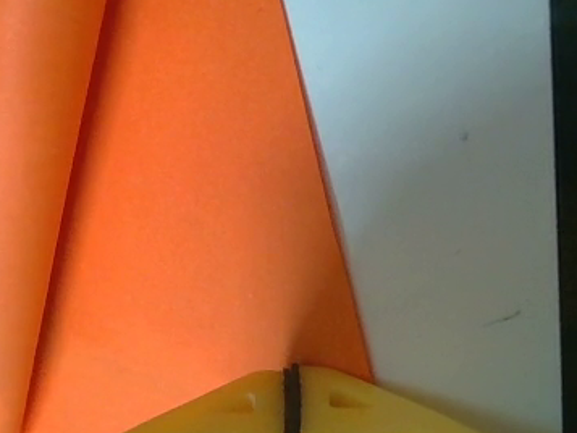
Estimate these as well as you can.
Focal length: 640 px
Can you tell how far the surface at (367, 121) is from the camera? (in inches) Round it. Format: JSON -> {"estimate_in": 3}
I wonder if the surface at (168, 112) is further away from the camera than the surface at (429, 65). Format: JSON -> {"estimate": true}
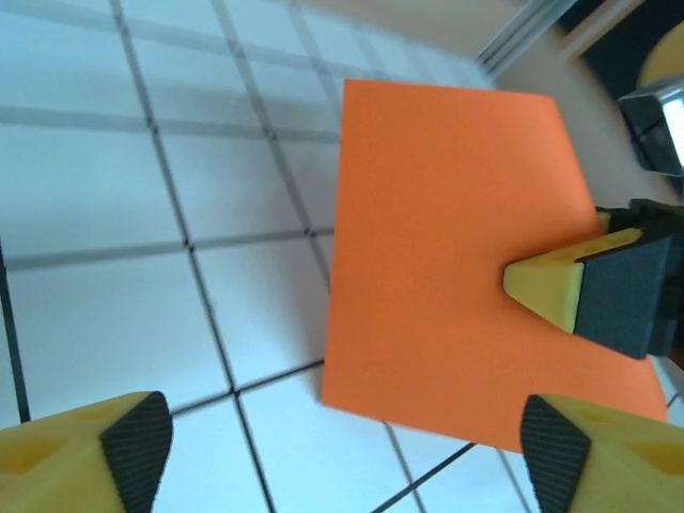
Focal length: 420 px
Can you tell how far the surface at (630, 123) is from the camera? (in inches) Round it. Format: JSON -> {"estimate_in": 9}
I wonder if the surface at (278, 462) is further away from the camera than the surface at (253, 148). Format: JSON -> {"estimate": false}
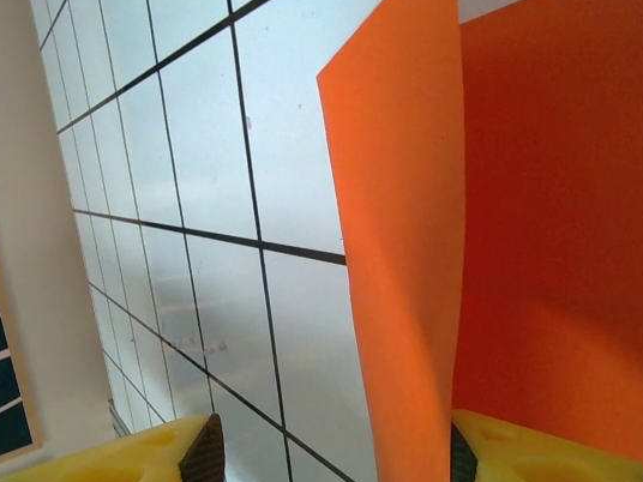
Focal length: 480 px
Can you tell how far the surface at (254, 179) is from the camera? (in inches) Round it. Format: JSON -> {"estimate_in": 9}
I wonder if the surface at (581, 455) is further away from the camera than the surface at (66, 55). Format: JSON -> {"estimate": false}
